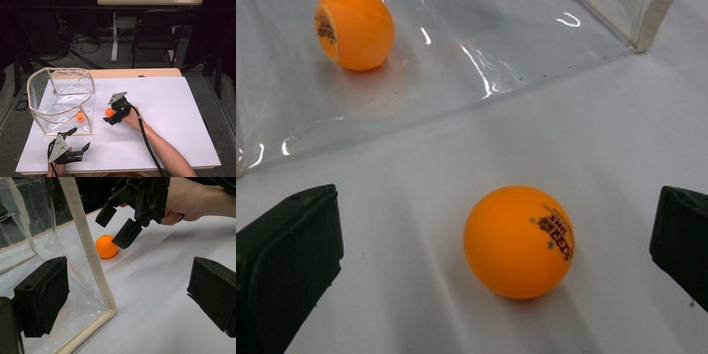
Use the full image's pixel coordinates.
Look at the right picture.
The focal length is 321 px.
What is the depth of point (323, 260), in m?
0.07
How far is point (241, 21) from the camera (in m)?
0.20
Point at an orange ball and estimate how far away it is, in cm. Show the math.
Pixel: (518, 241)
Opposite edges: (519, 186), (519, 298)
Span in the image = 298 - 186 = 112 px
True span ~ 3.7 cm
Depth = focal length * true span / span in the image = 321 * 3.7 / 112 = 10.6 cm
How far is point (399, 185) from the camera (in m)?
0.15
